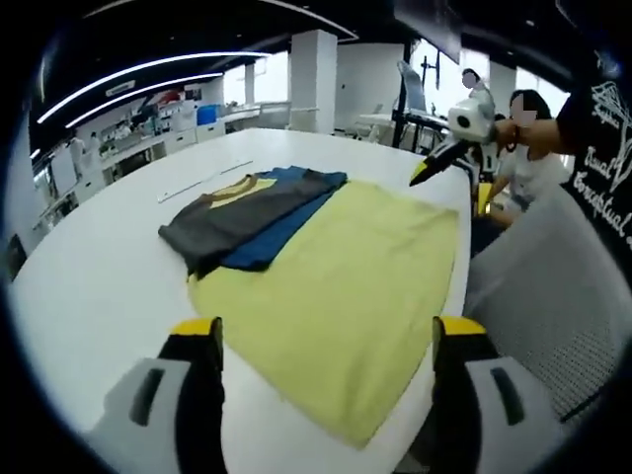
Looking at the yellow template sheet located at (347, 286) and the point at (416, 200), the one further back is the point at (416, 200).
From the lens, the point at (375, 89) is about 3992 mm away.
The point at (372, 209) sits 344 mm from the camera.
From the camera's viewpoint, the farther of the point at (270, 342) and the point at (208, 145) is the point at (208, 145).
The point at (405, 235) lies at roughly 289 mm from the camera.
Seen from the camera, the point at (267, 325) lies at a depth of 175 mm.
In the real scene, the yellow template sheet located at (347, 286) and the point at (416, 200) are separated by 255 mm, point to point.
